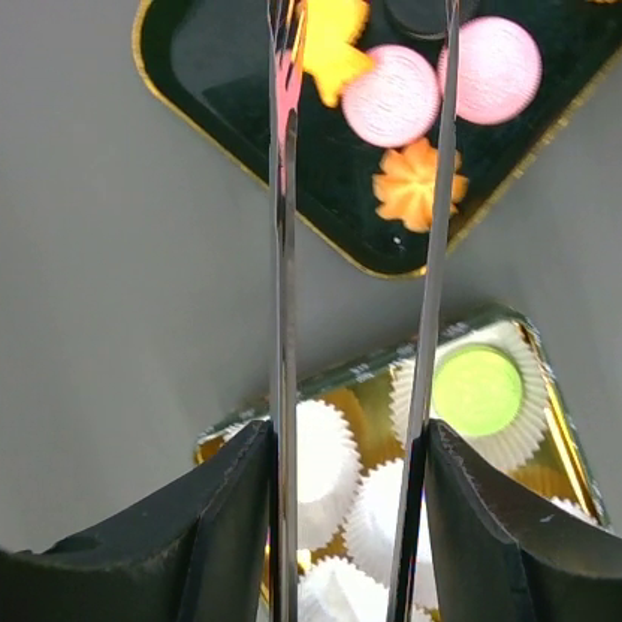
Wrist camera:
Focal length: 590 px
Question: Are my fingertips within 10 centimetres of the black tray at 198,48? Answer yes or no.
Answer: No.

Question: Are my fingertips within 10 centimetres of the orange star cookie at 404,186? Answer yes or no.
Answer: No.

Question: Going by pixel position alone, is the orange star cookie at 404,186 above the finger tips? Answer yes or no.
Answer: Yes.

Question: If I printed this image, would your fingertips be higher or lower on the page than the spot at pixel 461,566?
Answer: Higher.

